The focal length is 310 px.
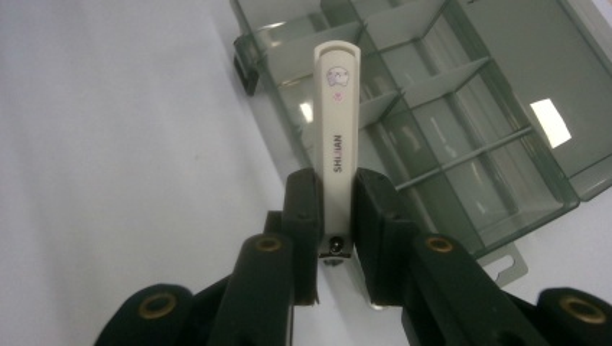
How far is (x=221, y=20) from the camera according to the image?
0.222 metres

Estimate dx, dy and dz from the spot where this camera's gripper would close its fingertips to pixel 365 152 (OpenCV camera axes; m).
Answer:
(0.031, -0.020, 0.096)

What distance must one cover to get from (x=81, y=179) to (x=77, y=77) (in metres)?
0.069

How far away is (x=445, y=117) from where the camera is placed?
22.0 cm

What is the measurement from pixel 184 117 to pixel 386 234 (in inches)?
6.66

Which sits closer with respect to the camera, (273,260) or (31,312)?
(273,260)

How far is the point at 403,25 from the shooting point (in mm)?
206

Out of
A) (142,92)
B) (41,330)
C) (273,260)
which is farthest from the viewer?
(142,92)

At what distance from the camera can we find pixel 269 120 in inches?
8.12

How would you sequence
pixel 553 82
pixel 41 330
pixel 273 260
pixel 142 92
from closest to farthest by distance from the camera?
pixel 273 260, pixel 41 330, pixel 142 92, pixel 553 82

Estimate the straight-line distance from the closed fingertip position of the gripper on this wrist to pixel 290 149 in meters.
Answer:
0.095

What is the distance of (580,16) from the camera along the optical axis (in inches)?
9.85

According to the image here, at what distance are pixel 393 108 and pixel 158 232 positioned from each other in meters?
0.156

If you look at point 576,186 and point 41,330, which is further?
point 576,186

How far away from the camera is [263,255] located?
0.210ft

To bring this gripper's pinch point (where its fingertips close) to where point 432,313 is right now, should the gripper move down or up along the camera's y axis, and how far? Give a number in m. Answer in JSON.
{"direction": "down", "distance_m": 0.019}

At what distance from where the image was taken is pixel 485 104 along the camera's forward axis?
0.731 ft

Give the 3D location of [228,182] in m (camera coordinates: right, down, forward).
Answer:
(-0.047, 0.006, 0.194)

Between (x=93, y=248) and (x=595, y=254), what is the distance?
318 mm

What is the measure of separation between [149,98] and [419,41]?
0.640ft

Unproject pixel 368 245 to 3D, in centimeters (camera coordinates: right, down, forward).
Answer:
(1.6, 1.9, 7.9)

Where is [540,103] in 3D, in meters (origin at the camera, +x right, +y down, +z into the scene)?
(0.173, -0.051, 0.229)

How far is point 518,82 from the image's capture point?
0.758ft

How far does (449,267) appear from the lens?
0.061m

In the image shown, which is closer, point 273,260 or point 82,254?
point 273,260

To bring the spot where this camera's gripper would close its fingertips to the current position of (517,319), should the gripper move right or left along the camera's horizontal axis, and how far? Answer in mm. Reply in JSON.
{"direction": "right", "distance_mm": 24}

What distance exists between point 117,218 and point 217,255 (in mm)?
62
